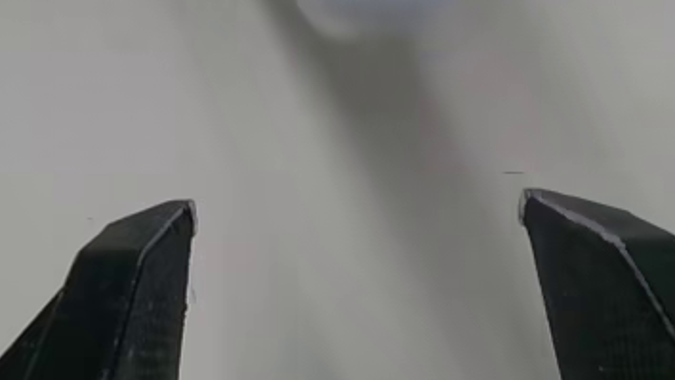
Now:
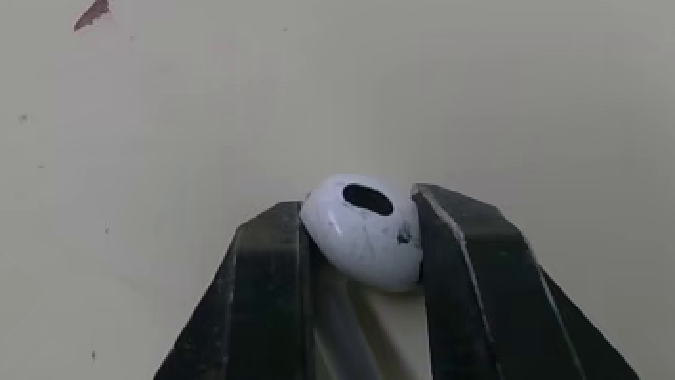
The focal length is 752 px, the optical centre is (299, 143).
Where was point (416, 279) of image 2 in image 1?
on the gripper
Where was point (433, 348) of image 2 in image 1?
on the gripper
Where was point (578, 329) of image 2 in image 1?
on the gripper
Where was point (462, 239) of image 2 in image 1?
on the gripper
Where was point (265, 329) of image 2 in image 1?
on the gripper
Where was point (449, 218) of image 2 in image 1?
on the gripper
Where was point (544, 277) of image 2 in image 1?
on the gripper
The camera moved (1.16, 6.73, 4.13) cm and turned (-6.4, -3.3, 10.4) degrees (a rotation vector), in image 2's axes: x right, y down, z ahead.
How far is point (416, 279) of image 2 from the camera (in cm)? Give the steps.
In image 1: it moves with the camera, so can't triangulate
Depth by eye ≈ 9.1 cm
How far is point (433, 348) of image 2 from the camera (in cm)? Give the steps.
In image 1: it moves with the camera, so can't triangulate
Depth by eye ≈ 8.1 cm
